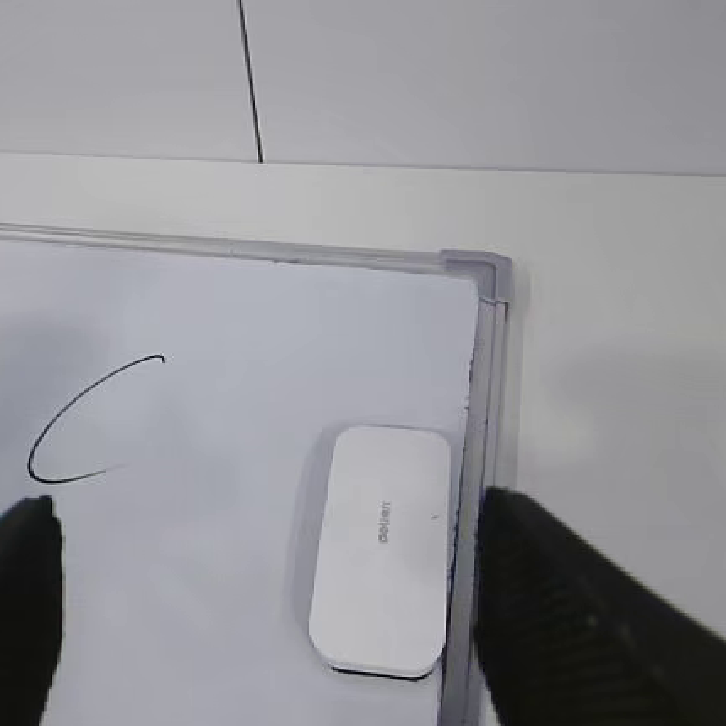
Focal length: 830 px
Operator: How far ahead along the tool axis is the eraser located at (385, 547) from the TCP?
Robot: About 24.0 cm
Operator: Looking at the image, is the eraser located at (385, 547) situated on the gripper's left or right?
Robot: Right
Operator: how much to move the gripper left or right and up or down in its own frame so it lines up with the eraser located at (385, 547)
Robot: 6.5 cm right, 17.7 cm down
